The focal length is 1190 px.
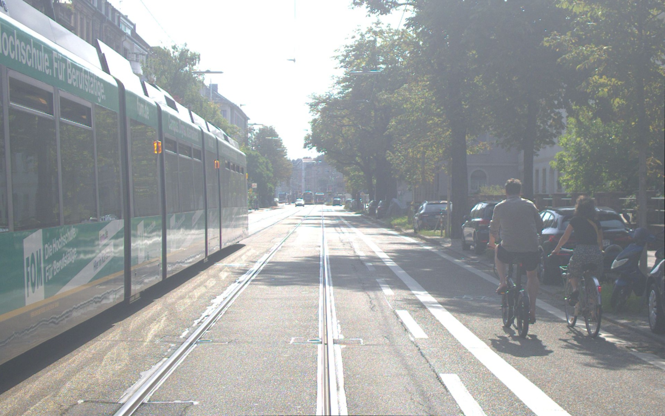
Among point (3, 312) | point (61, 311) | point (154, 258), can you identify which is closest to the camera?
point (3, 312)

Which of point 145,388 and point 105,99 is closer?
point 145,388

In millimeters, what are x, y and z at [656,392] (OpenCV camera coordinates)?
(2772, 1594, 10083)

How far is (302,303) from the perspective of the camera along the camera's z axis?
1748 cm

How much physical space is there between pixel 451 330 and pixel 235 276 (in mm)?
9757

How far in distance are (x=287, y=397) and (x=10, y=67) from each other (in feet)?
10.8

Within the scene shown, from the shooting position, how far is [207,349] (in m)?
12.3

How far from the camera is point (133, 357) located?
11.5 metres

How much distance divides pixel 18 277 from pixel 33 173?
934 mm

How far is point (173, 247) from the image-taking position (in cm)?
1771

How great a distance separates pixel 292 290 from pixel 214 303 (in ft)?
8.50

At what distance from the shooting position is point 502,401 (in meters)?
9.28

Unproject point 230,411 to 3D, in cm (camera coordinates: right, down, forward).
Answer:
(-72, 149, 856)

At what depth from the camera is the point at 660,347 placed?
13634mm

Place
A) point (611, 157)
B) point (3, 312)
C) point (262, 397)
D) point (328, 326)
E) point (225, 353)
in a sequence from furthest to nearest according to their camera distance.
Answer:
point (611, 157)
point (328, 326)
point (225, 353)
point (262, 397)
point (3, 312)

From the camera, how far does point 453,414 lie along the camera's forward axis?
340 inches

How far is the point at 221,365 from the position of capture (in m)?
11.0

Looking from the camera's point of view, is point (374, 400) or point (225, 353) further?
point (225, 353)

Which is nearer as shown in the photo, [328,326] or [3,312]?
[3,312]

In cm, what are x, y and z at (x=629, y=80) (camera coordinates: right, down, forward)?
(473, -194, 1875)

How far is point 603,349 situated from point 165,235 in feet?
21.9

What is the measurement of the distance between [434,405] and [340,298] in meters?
9.64

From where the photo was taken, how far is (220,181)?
83.1 ft
